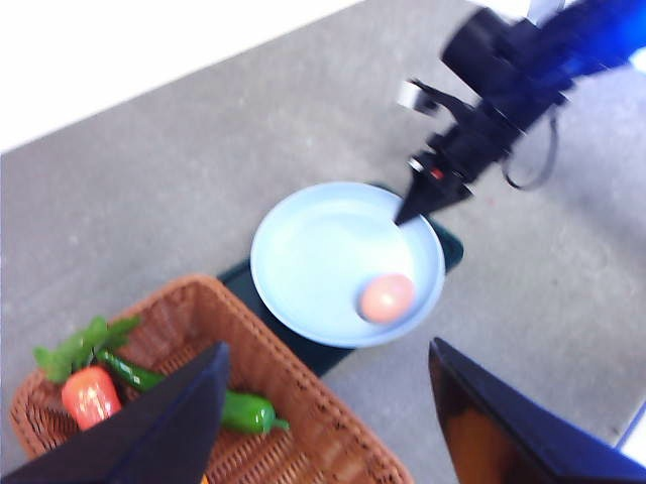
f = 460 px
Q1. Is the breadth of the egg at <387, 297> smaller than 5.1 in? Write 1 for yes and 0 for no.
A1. 1

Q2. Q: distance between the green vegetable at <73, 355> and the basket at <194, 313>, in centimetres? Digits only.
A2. 10.9

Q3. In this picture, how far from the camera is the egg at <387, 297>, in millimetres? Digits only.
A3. 481

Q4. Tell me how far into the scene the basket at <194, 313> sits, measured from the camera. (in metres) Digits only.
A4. 0.458

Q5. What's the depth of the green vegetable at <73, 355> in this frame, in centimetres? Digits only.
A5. 38.7

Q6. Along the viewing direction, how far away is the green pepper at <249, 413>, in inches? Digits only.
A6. 15.0

